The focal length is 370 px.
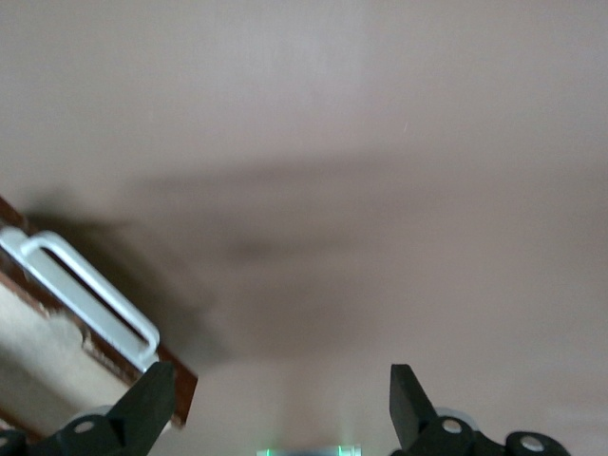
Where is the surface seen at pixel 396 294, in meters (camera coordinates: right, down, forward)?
(0.144, 0.099, 0.590)

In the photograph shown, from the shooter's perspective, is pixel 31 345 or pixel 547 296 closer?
pixel 31 345

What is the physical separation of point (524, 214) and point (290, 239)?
1.151ft

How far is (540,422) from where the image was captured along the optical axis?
2.327ft

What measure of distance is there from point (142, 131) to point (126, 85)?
5.7cm

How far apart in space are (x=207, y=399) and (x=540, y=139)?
676mm

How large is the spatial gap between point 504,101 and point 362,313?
0.369 metres

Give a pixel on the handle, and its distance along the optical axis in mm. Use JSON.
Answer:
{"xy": [90, 294], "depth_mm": 401}

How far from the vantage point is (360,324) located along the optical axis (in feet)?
1.998

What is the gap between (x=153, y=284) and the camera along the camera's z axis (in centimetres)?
56.6

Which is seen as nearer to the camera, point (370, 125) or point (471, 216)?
point (370, 125)

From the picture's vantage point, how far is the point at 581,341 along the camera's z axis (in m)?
0.638

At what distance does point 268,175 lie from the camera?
508mm

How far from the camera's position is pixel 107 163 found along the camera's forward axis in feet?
1.618

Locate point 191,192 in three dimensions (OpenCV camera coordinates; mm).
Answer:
(-161, -57, 513)

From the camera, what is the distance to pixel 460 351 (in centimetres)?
63.6

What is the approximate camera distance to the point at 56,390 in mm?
434
